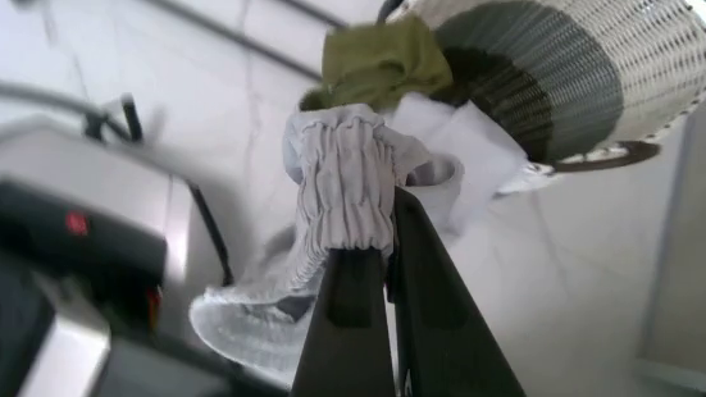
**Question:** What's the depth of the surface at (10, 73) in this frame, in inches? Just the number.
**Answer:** 32.5

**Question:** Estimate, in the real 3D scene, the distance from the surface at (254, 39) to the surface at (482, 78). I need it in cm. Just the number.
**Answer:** 51.9

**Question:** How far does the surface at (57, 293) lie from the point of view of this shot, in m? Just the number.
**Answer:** 0.369

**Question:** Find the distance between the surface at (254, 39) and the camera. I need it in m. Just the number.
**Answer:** 0.939

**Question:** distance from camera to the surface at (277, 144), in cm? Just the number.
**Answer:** 91.2

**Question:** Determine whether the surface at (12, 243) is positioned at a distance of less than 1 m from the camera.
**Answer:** Yes.

